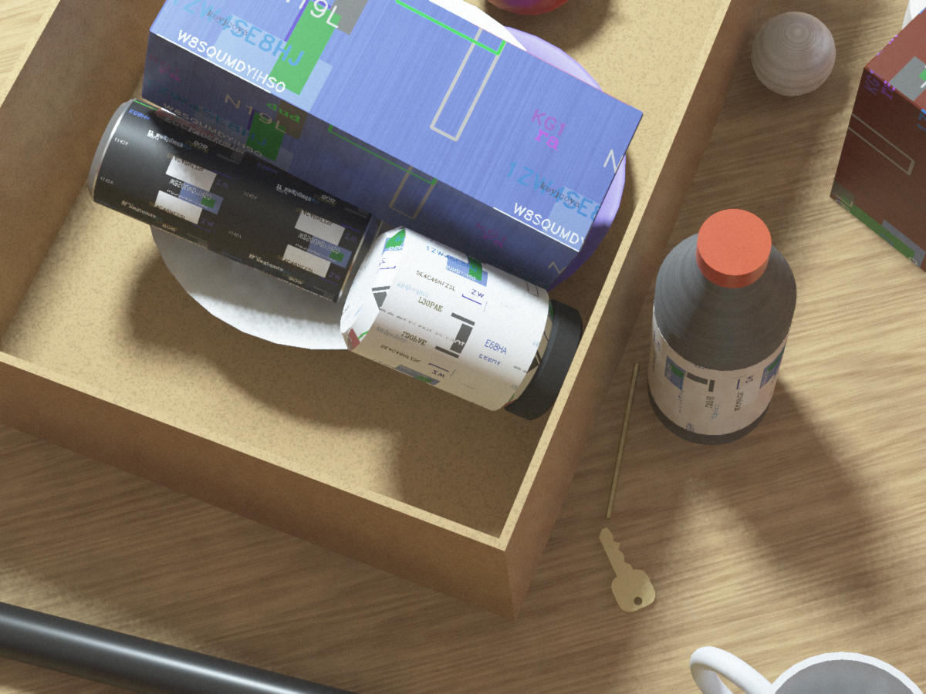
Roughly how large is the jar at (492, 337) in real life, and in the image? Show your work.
Real span ≈ 10.5 cm
Edge pixels: (354, 279), (568, 369)
Span in pixels = sqrt((568 - 354)^2 + (369 - 279)^2) = 232 px
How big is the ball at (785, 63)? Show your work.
Real span ≈ 4.2 cm
Edge pixels: (767, 87), (818, 20)
Span in pixels = sqrt((818 - 767)^2 + (87 - 20)^2) = 84 px
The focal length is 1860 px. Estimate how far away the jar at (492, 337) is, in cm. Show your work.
Distance from the camera = focal length * real span / span in pixels = 1860 * 10.5 / 232 = 84.2 cm
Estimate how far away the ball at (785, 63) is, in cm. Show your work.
Distance from the camera = focal length * real span / span in pixels = 1860 * 4.2 / 84 = 93.0 cm
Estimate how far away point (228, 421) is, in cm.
91.9
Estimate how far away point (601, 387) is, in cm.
88.6
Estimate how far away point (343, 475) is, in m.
0.904
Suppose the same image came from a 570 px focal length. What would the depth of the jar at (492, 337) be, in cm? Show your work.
Distance from the camera = focal length * real span / span in pixels = 570 * 10.5 / 232 = 25.8 cm
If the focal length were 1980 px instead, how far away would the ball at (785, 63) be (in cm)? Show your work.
Distance from the camera = focal length * real span / span in pixels = 1980 * 4.2 / 84 = 99.0 cm
